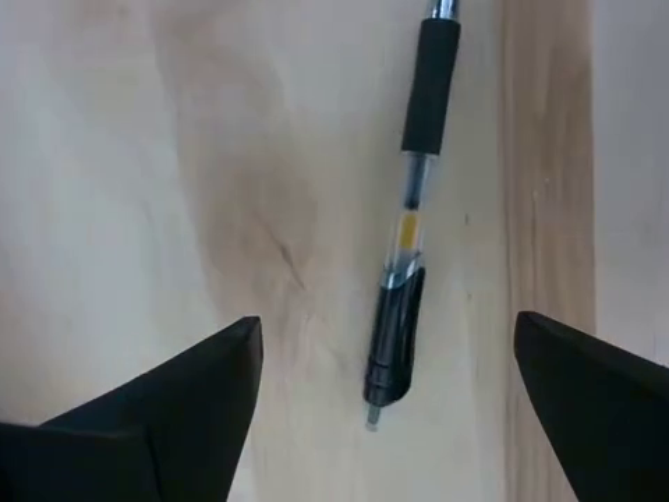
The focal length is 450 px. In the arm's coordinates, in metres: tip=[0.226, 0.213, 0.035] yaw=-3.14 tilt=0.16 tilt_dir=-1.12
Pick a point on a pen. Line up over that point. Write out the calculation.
Pen: pixel (390, 360)
Going straight down, the gripper lands at: (384, 288)
Offset right in the picture ≈ 0.003 m
Offset up in the picture ≈ -0.024 m
Picture right, in the arm's axes = (cos(yaw), sin(yaw)) = (cos(-3.14), sin(-3.14)) = (-1.000, -0.002)
Picture up, in the arm's axes = (-sin(yaw), cos(yaw)) = (0.002, -1.000)
Move = offset right × picture right + offset up × picture up = 0.003 × (-1.000, -0.002) + (-0.024) × (0.002, -1.000) = (-0.003, 0.024) m
New position = tip + move = (0.226, 0.213) + (-0.003, 0.024) = (0.223, 0.237) m
Length of the move = √((-0.003)² + 0.024²) = 0.024 m
Lined up before the move (within 0.02 m)? 0.024 ≥ 0.02, so no
